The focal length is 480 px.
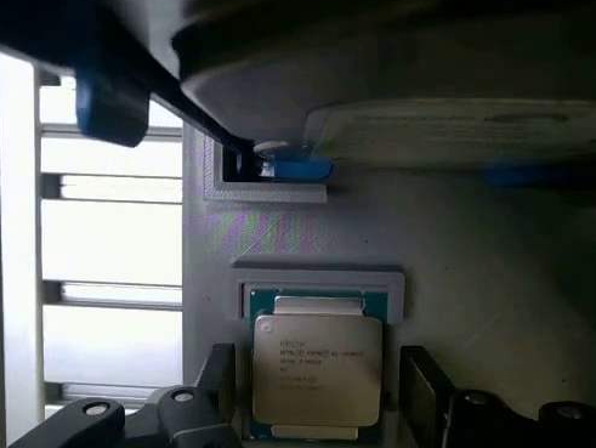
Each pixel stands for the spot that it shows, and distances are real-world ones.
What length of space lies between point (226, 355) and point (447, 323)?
0.08 metres

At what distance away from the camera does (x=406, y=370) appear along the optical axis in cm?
14.3

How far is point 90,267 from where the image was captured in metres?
0.17

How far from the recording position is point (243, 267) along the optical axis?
161 mm

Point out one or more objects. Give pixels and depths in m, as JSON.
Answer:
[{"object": "cpu", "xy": [317, 372], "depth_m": 0.152}, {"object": "grey holder", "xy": [317, 278], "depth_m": 0.154}, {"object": "blue rail", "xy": [293, 170], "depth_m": 0.153}]

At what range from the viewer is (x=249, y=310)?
154 mm

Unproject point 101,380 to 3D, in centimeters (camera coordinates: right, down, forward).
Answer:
(-7.3, 5.8, 17.4)

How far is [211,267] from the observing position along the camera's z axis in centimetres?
16.2

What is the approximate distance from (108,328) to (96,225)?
3.8 cm

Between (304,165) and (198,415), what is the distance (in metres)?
0.09

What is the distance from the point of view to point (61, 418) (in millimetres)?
87

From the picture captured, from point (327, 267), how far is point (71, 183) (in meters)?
0.10

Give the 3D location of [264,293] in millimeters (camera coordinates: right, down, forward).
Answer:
(-11, 22, 154)

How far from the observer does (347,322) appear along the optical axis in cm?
15.1

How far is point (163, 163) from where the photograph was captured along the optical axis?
166 mm
